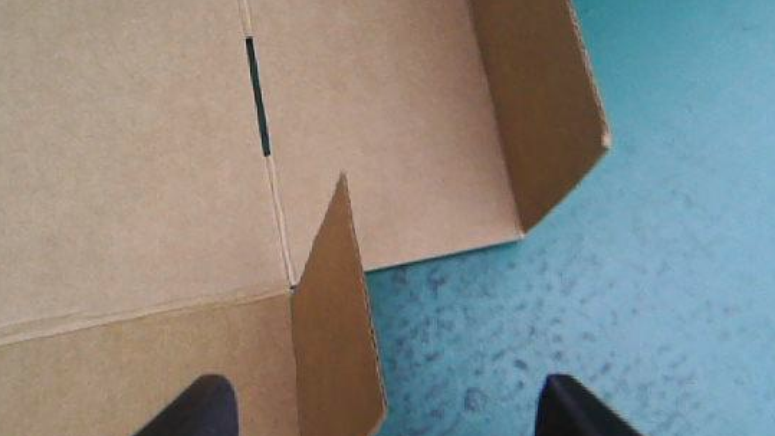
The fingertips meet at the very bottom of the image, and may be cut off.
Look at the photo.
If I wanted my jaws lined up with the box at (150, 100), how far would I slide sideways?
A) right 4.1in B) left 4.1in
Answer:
B) left 4.1in
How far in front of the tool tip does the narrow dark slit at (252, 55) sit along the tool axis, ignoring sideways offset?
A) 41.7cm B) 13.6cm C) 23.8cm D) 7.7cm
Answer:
C) 23.8cm
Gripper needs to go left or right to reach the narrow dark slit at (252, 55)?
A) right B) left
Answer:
B) left
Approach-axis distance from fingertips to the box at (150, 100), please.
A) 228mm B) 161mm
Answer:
A) 228mm
